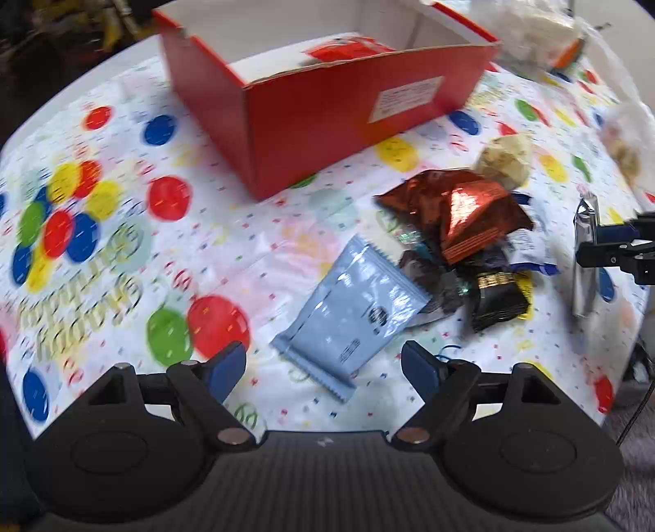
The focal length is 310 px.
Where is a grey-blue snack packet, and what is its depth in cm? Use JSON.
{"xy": [364, 302], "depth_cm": 17.8}
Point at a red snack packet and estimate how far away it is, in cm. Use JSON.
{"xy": [342, 48], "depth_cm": 27.5}
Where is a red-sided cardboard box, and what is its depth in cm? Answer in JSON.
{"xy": [281, 119], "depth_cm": 16.0}
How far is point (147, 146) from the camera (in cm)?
23.9
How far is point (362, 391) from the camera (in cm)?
18.8
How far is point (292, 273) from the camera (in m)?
0.210
